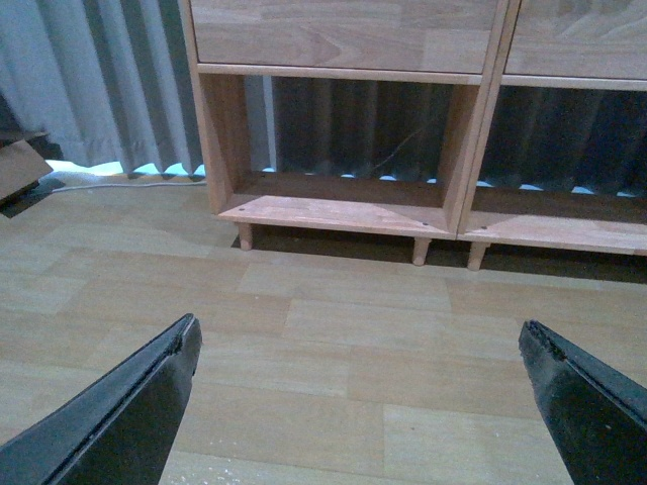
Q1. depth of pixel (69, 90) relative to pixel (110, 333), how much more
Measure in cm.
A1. Approx. 34.9 cm

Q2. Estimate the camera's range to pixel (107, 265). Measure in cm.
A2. Approx. 99.8 cm

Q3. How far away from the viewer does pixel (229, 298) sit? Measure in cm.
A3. Approx. 91.2 cm

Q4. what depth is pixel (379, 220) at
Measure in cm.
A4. Approx. 101.0 cm

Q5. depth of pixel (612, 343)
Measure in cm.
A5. Approx. 81.7 cm

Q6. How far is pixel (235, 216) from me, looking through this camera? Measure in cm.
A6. Approx. 102.4 cm

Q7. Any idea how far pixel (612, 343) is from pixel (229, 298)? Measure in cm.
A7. Approx. 81.1 cm

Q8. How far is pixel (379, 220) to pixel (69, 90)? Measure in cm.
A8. Approx. 97.9 cm

